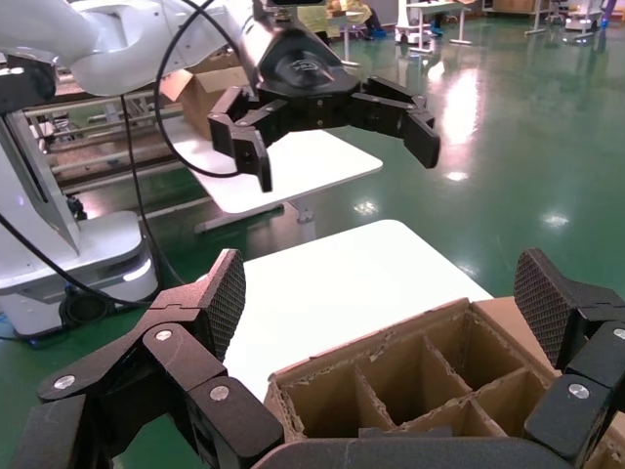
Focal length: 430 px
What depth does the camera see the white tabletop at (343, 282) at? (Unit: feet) It's about 3.3 ft away.
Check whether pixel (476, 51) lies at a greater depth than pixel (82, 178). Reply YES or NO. YES
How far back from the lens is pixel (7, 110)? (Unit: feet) 5.2 ft or so.
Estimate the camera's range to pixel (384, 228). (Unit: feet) Close to 3.9 ft.
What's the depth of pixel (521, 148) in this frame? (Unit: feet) About 11.1 ft from the camera.
